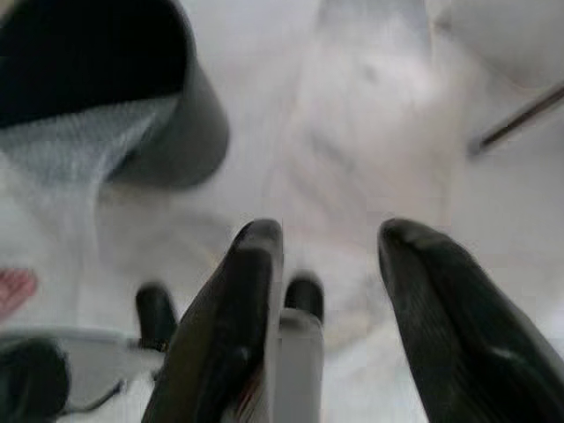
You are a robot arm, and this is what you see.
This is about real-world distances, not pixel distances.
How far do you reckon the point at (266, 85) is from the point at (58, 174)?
Around 42.4 cm.
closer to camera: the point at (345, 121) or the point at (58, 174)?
The point at (58, 174).
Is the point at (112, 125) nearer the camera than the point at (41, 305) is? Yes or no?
Yes.
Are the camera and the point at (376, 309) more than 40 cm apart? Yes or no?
Yes.
